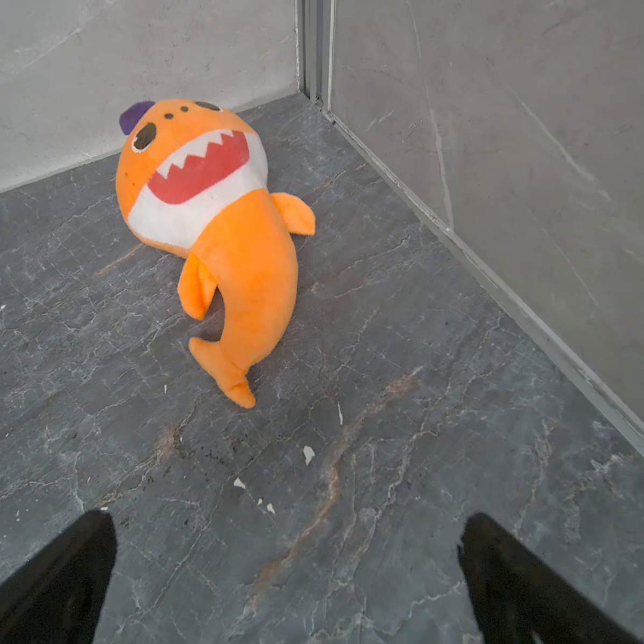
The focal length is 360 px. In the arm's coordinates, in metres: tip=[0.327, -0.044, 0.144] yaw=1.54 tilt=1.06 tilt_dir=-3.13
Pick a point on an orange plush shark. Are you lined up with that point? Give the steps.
Orange plush shark: pixel (218, 222)
Where the gripper would land if lowered straight down: (300, 555)
Error right in the picture ≈ -0.051 m
Error up in the picture ≈ 0.184 m
Picture right, in the arm's axes = (cos(yaw), sin(yaw)) = (cos(1.54), sin(1.54)) = (0.031, 1.000)
Picture up, in the arm's axes = (-sin(yaw), cos(yaw)) = (-1.000, 0.031)
Move = error right × picture right + error up × picture up = -0.051 × (0.031, 1.000) + 0.184 × (-1.000, 0.031) = (-0.186, -0.045) m
Goal = tip + move = (0.327, -0.044) + (-0.186, -0.045) = (0.141, -0.089) m
Distance to move = √((-0.186)² + (-0.045)²) = 0.191 m
Lined up (within 0.02 m)? 0.191 ≥ 0.02, so no
